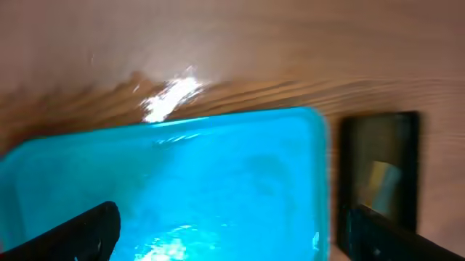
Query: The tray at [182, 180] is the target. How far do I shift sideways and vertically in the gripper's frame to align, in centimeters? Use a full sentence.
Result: The sideways and vertical offset from the gripper's axis to the tray at [182, 180] is 6.7 centimetres left and 12.0 centimetres down.
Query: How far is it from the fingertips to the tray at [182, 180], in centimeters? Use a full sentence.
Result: The distance from the fingertips to the tray at [182, 180] is 22.2 centimetres.
